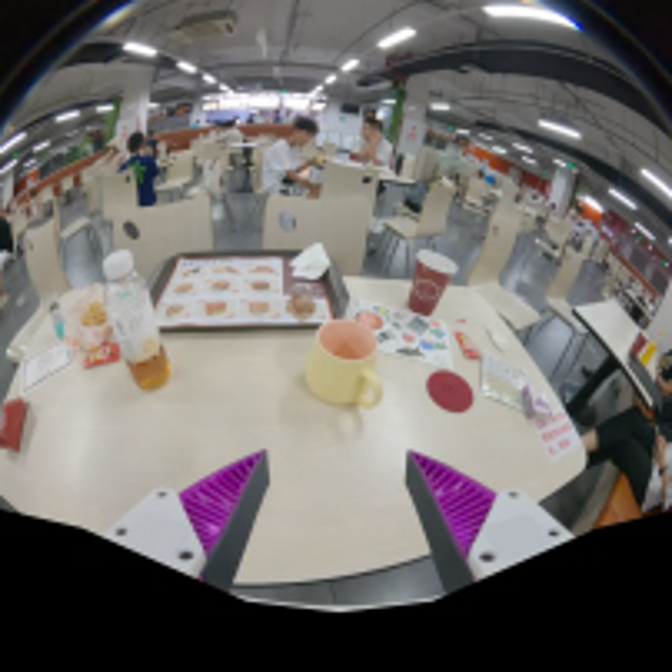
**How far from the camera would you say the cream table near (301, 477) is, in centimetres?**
About 31.6 cm.

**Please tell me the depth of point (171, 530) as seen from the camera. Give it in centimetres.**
I'd say 6.7 cm.

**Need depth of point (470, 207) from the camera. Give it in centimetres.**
About 420.3 cm.

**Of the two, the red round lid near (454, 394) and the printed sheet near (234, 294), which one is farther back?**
The printed sheet is further away.

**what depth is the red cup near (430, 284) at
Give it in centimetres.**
I'd estimate 55.8 cm.

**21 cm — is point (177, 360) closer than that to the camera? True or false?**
false

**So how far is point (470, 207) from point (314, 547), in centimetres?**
Looks like 516.9 cm.

